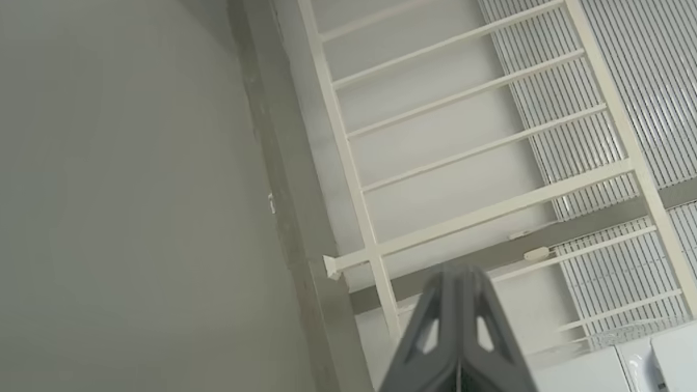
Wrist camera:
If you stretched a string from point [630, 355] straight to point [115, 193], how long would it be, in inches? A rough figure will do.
Around 34 in.
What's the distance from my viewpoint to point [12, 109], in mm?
820 mm.
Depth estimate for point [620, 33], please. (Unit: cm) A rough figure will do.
Somewhere near 128 cm.
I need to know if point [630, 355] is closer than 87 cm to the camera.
yes
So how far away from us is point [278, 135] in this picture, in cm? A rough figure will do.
It's about 152 cm away.
